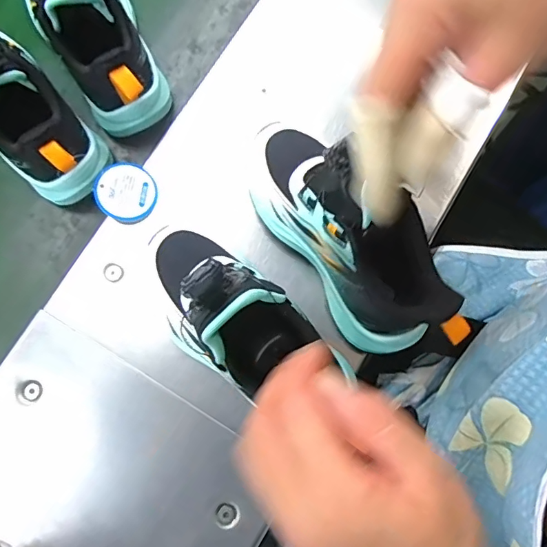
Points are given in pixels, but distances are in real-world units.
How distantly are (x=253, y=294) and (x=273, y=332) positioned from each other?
0.130 ft

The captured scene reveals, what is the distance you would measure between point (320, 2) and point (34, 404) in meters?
0.42

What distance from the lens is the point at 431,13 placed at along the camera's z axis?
179 millimetres

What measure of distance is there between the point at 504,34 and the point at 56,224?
363 millimetres

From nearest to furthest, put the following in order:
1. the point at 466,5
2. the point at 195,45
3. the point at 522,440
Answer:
the point at 466,5 → the point at 522,440 → the point at 195,45

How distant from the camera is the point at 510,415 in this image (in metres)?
0.23

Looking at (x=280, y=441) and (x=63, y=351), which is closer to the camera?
(x=280, y=441)

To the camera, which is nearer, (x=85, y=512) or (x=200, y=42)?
(x=85, y=512)

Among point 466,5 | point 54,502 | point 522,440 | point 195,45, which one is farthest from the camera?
point 195,45

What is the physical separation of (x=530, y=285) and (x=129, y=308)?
314 mm

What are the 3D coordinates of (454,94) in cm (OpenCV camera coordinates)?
(7.2, -7.2, 18.9)

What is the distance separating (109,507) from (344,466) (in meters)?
0.25

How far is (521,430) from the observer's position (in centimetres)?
22.6

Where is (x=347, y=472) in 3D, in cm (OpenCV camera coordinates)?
(2.9, 7.7, 18.2)

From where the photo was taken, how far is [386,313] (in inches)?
11.92

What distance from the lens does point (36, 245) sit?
40.9 centimetres

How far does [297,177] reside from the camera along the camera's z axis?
12.76 inches

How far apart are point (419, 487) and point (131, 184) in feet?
1.01

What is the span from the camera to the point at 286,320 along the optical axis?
0.940 feet

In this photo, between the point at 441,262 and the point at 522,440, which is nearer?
the point at 522,440

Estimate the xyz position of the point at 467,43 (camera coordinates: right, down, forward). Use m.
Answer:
(0.075, -0.089, 0.182)

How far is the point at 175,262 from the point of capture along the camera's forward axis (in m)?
0.34

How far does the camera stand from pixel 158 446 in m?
0.36
